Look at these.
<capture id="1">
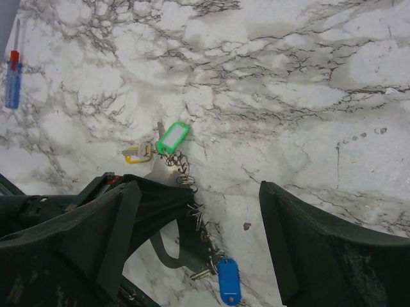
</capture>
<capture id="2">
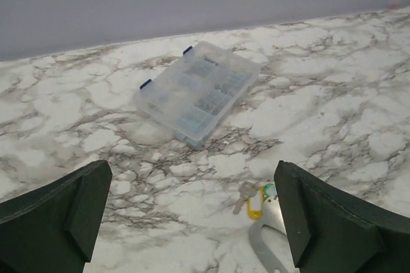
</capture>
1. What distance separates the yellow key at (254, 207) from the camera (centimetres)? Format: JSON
{"result_cm": 40.4}
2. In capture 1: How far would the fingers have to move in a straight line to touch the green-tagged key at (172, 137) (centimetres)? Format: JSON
{"result_cm": 16.2}
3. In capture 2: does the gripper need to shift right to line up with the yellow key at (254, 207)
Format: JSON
{"result": true}
